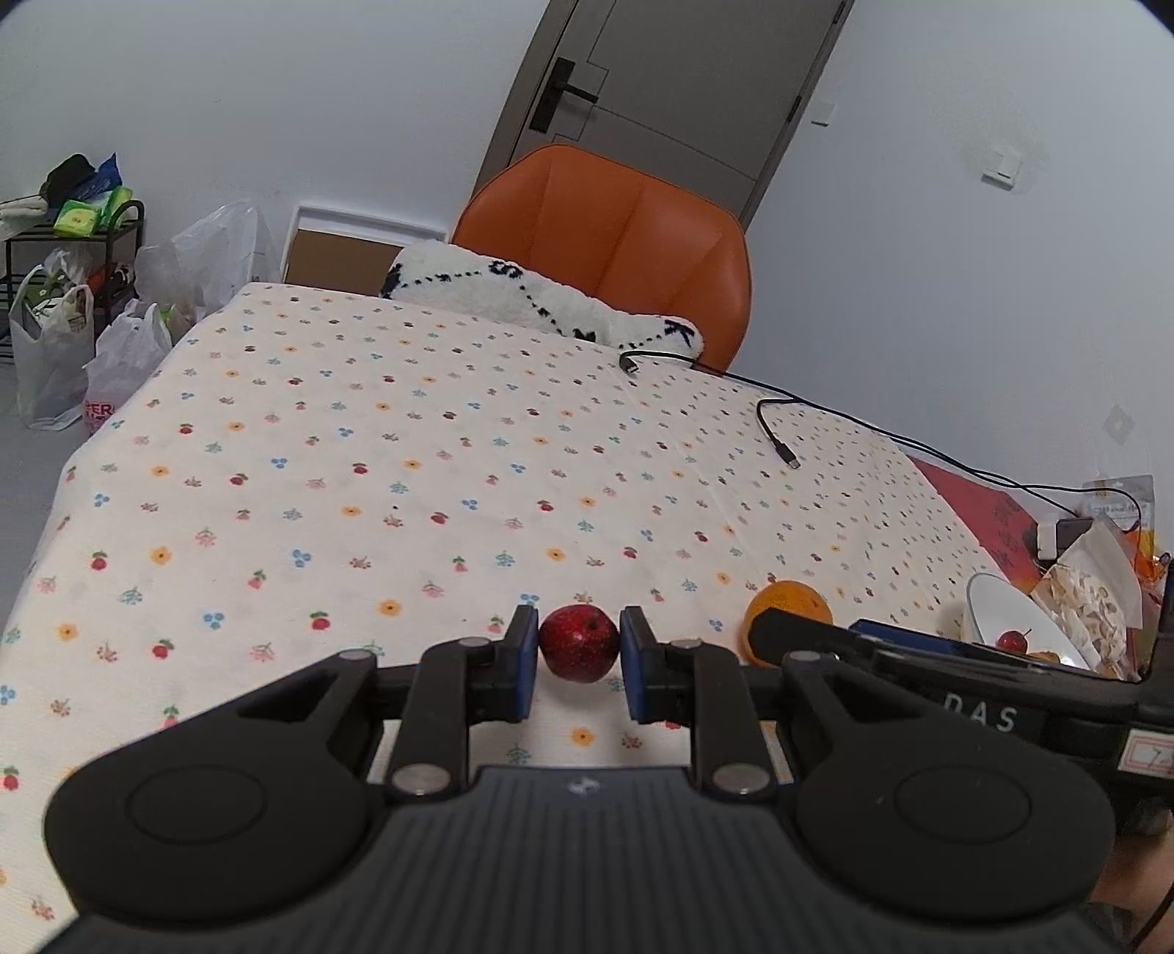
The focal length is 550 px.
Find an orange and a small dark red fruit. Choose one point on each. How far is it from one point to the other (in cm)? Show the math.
Orange: pixel (789, 591), depth ~ 22.2 cm
Small dark red fruit: pixel (577, 637), depth ~ 14.2 cm
Gap across the image ~ 9.1 cm
Depth gap = 22.2 - 14.2 = 8.0 cm
Total distance = sqrt(gap across the image**2 + depth gap**2) = sqrt(9.1**2 + 8.0**2) = 12.1 cm
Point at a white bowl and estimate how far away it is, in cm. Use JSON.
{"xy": [996, 607], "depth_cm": 32.2}
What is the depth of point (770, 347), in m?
1.52
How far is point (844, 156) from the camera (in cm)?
124.5
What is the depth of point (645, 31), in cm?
115.1
